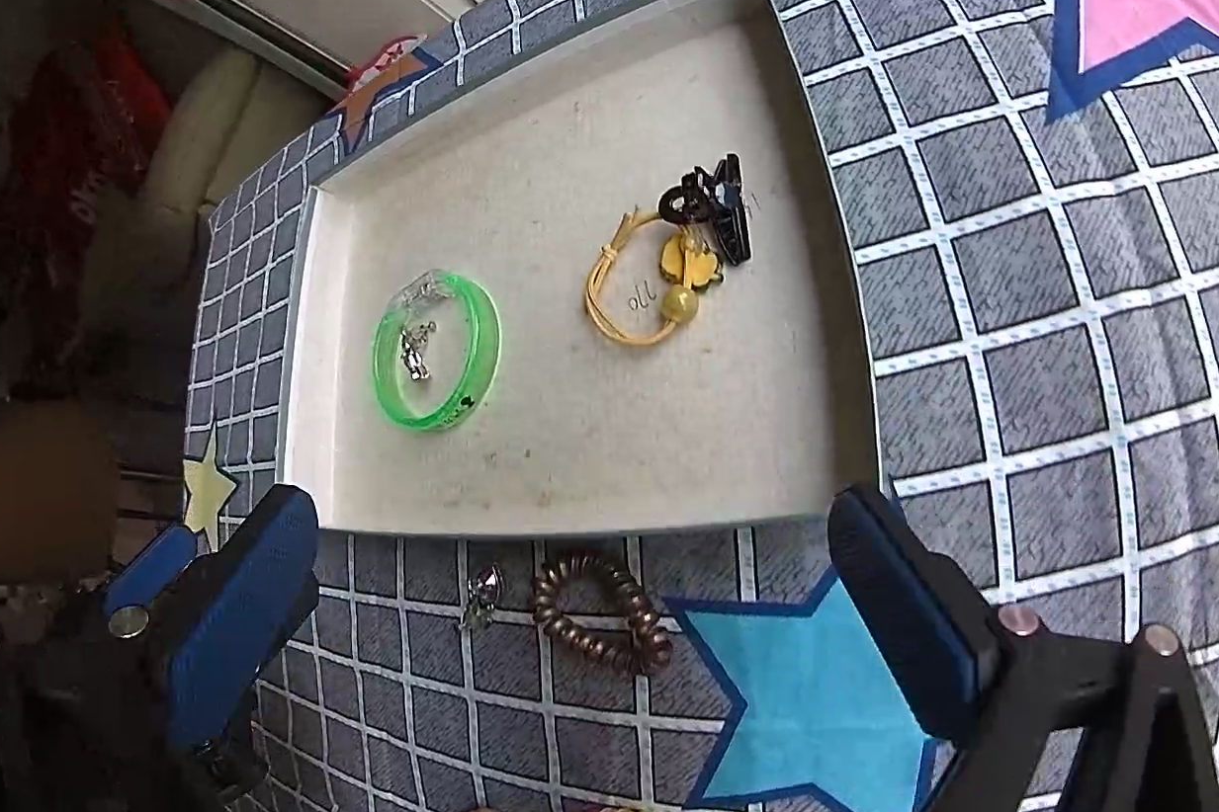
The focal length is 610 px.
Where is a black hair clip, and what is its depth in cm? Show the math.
Pixel: (705, 198)
Endpoints: (663, 219), (744, 207)
Span in pixels = sqrt((744 - 663)^2 + (219 - 207)^2) = 82 px
Real span: about 3.0 cm
Distance = focal length * real span / span in pixels = 610 * 3.0 / 82 = 22.3 cm
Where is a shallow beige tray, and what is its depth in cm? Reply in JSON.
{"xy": [748, 417], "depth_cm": 19.9}
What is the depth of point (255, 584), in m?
0.08
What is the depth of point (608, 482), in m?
0.22
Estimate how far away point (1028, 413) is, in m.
0.15
